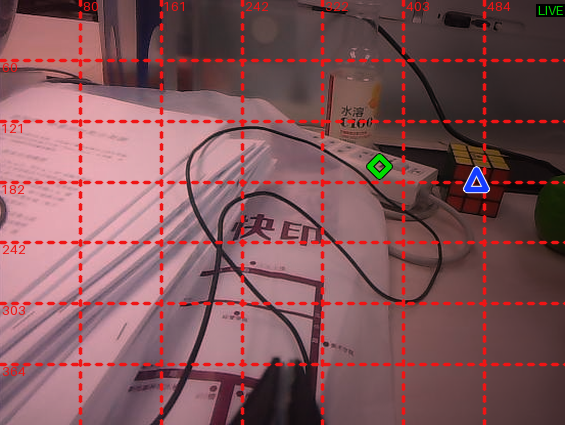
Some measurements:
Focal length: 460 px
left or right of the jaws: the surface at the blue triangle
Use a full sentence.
The side of the gripper that the surface at the blue triangle is on is the right.
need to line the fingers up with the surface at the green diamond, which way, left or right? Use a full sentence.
Horizontally, the surface at the green diamond is offset from the gripper to the right.
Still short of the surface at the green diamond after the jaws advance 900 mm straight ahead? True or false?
false
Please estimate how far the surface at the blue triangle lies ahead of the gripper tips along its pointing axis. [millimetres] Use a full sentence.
Counting only the direction the gripper points, the surface at the blue triangle is ahead of the jaw tips by 365 mm.
